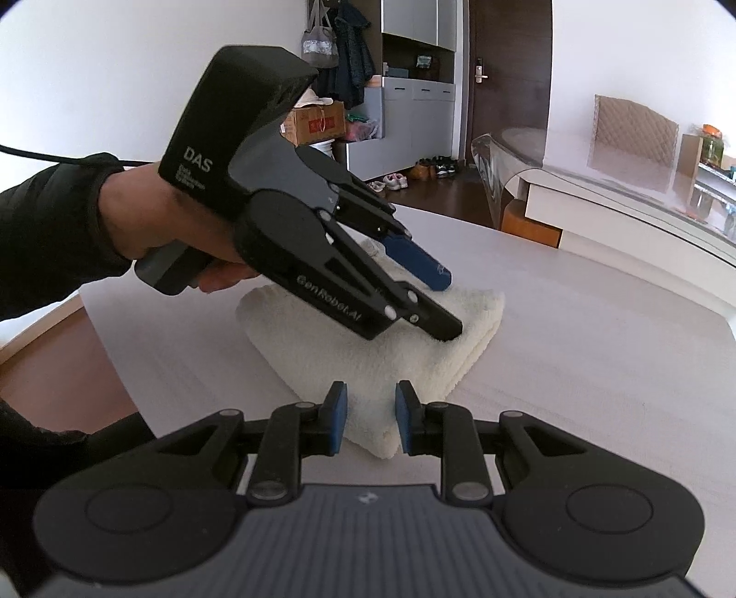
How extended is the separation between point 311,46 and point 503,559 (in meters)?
2.509

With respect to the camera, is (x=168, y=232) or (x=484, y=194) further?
(x=484, y=194)

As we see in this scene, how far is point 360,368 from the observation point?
181mm

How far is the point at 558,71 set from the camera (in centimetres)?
117.9

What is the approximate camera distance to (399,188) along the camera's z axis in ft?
8.234

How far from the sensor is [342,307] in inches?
6.17

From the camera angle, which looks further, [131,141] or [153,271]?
[131,141]

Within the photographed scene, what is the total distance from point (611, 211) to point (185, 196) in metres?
0.367

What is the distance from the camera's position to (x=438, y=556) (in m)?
0.038

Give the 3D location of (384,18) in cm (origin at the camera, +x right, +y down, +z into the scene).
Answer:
(12.7, -209.1, 176.3)

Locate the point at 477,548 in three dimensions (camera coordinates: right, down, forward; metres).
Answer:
(0.016, 0.034, 0.038)

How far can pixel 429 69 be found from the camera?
2678mm

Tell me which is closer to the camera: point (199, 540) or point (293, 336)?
point (199, 540)

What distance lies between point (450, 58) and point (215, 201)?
3.584 metres

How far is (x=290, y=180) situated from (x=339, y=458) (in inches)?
5.67

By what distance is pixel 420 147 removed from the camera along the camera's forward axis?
272.4cm

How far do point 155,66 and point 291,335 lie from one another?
6.388ft

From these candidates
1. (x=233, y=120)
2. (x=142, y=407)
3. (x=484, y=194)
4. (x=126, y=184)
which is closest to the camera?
(x=233, y=120)

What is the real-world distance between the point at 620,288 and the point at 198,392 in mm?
379

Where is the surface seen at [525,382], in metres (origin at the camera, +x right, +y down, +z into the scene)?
(0.097, 0.043, 0.191)

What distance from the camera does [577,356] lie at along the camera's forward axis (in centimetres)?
20.6

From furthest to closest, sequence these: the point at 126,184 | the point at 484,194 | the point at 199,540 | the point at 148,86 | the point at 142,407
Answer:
the point at 484,194
the point at 148,86
the point at 142,407
the point at 126,184
the point at 199,540

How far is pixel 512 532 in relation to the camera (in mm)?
40
